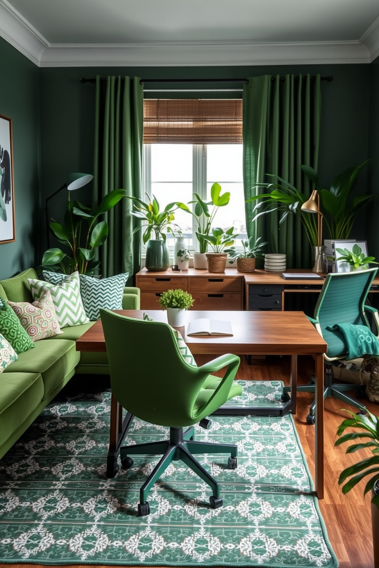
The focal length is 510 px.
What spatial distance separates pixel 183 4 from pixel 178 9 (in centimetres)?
10

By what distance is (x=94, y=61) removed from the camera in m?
4.70

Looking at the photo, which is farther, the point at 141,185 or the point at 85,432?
the point at 141,185

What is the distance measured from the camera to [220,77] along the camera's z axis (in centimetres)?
471

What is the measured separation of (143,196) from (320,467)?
10.9 ft

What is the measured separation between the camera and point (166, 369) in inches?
83.5

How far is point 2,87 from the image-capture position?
3.96 m

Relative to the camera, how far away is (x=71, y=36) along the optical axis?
14.4ft

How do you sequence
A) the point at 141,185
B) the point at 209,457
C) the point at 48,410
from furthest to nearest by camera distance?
the point at 141,185, the point at 48,410, the point at 209,457

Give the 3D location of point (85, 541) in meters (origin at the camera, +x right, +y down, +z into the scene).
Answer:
(-0.42, 1.03, 2.04)

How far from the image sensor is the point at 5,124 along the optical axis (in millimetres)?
3961

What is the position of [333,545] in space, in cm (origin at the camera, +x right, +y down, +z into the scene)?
(57, 104, 202)

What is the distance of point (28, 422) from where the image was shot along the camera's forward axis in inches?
106

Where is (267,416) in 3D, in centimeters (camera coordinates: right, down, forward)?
(50, 85, 326)

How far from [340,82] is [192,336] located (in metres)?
3.27

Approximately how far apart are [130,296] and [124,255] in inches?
30.5

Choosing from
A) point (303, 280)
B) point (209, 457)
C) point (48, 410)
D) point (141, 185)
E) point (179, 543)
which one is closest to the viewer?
point (179, 543)

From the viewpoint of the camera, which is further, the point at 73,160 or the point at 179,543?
the point at 73,160

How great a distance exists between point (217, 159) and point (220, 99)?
0.55 metres

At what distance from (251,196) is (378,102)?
4.41ft

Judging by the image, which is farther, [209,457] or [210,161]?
[210,161]

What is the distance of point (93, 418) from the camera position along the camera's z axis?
10.6 feet

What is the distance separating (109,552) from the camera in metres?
1.99
